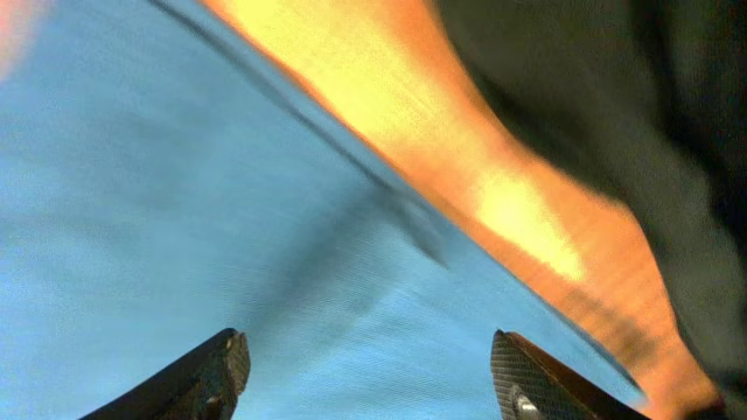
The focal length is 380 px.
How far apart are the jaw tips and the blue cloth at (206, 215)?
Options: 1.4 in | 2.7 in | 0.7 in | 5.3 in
5.3 in
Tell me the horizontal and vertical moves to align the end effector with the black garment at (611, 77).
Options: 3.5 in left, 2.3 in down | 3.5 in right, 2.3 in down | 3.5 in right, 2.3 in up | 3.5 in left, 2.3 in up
3.5 in right, 2.3 in up
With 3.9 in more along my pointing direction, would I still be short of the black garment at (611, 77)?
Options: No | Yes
No
